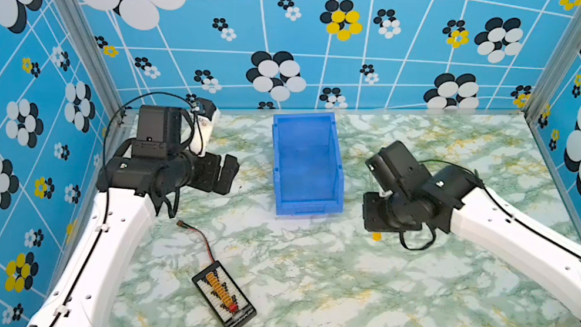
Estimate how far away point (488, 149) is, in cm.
113.6
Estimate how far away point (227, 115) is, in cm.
122.2
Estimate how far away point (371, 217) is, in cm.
73.2
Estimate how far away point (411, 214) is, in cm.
61.3
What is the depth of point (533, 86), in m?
1.19
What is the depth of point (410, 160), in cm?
64.0
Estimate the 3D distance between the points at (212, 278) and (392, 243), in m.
0.40
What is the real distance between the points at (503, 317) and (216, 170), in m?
0.64
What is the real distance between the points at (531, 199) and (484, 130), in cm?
22.9
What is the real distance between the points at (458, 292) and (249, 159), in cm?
57.9
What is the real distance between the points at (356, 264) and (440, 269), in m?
0.18
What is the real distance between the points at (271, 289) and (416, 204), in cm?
44.6
